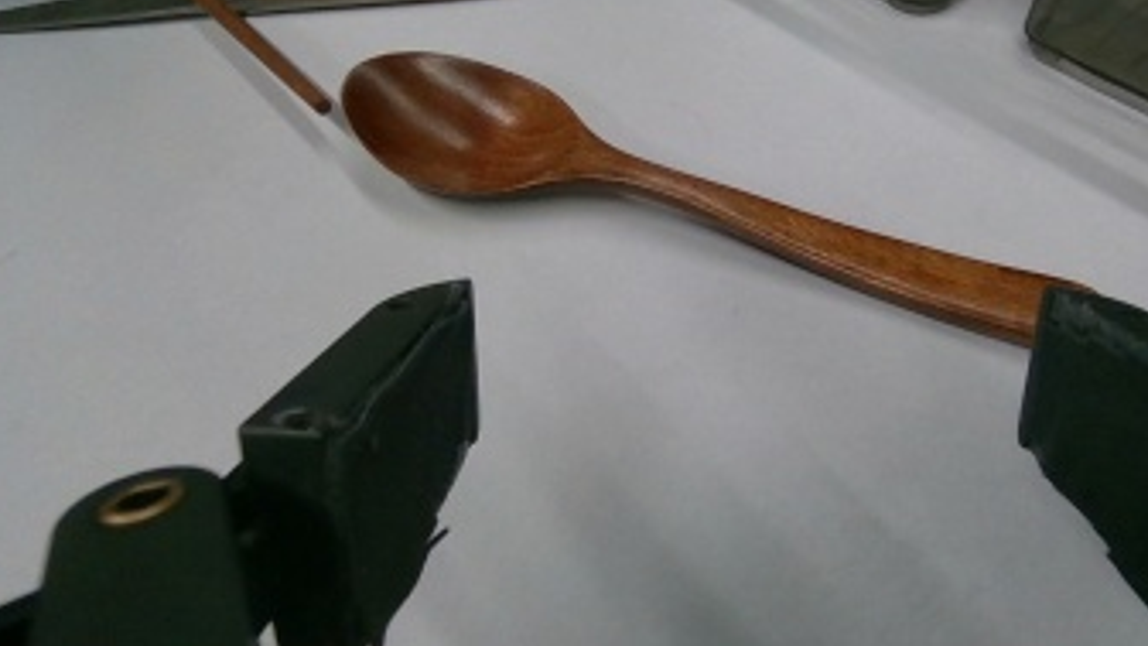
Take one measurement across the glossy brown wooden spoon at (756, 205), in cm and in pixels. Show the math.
True span ≈ 17.5 cm
Endpoints: (344, 99), (1082, 289)
Span in the image = √((1082 - 344)² + (289 - 99)²) = 762 px
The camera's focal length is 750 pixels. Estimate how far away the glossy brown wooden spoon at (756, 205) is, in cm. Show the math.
Depth = focal length · true span / span in the image = 750 · 17.5 / 762 = 17.2 cm
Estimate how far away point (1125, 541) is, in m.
0.077
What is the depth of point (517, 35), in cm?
22.9
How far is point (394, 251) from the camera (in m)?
0.178
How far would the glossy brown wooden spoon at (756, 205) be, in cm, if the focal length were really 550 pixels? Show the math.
Depth = focal length · true span / span in the image = 550 · 17.5 / 762 = 12.6 cm
